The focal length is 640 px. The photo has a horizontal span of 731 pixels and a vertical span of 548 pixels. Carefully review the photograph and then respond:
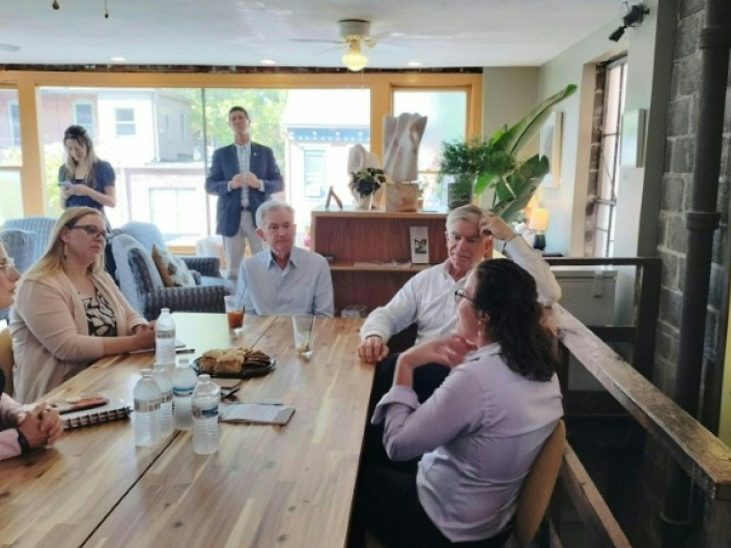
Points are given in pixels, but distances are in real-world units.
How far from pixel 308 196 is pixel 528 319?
6.52 metres

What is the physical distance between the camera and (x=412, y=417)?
1.60 m

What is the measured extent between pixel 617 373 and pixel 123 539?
1.24 m

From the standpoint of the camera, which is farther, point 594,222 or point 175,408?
point 594,222

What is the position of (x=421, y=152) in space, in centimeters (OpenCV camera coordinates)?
(63, -137, 726)

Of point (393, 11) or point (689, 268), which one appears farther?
point (393, 11)

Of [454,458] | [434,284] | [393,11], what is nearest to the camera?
[454,458]

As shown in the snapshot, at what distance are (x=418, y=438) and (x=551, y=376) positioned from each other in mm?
363

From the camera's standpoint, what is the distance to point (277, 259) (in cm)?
316

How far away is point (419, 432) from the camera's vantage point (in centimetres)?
156

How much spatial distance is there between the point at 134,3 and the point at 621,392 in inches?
155

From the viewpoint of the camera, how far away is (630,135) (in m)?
3.17

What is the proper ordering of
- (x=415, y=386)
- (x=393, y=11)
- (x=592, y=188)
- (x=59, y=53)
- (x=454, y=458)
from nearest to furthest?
(x=454, y=458) → (x=415, y=386) → (x=393, y=11) → (x=592, y=188) → (x=59, y=53)

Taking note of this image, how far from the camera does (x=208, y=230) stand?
26.3 feet

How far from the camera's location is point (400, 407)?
1.69 meters

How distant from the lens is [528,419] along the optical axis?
154 centimetres

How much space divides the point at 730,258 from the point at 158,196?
694 centimetres

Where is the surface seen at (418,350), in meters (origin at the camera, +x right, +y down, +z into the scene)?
(0.15, 0.21, 1.80)

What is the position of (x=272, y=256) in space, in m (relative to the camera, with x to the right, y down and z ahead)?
(-0.45, -0.09, 3.16)

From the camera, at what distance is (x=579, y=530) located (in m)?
3.49

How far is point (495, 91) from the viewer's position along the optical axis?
682 centimetres

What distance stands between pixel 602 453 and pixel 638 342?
0.71 meters

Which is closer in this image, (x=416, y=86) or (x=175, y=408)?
(x=175, y=408)
